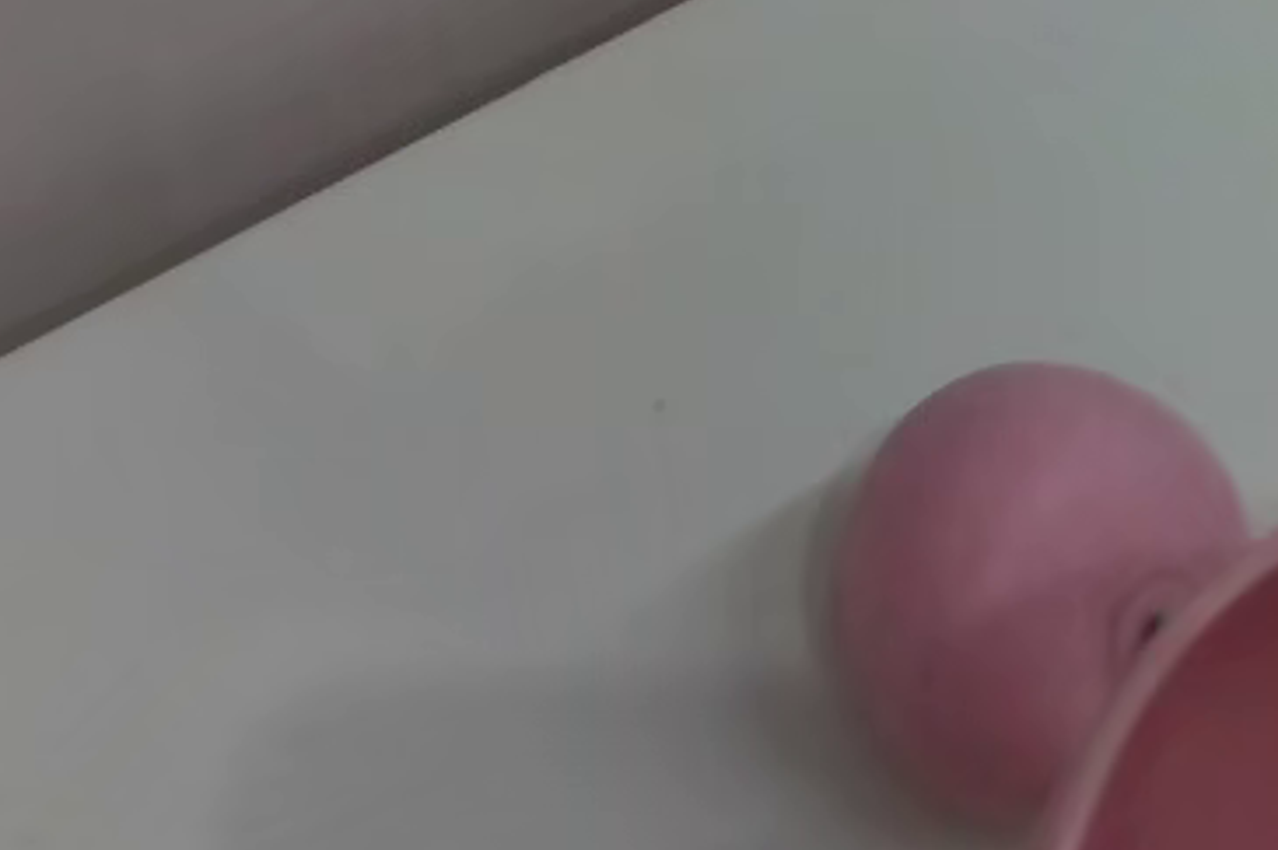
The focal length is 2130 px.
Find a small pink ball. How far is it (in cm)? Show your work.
Location: (1013, 589)
Endpoints: (870, 739), (1143, 396)
Apparent span = √((1143 - 870)² + (739 - 396)²) = 438 px
Real span ≈ 6.5 cm
Distance = focal length · real span / apparent span = 2130 · 6.5 / 438 = 31.6 cm
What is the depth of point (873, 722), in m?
0.34
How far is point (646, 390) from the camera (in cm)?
37.8
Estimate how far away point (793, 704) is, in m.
0.34
